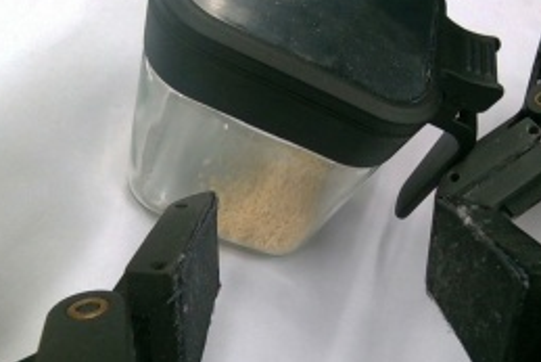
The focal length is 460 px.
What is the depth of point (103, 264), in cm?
15.2
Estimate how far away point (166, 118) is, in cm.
12.8
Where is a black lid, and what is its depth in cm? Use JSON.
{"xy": [297, 49], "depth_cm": 11.0}
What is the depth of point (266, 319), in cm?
16.5
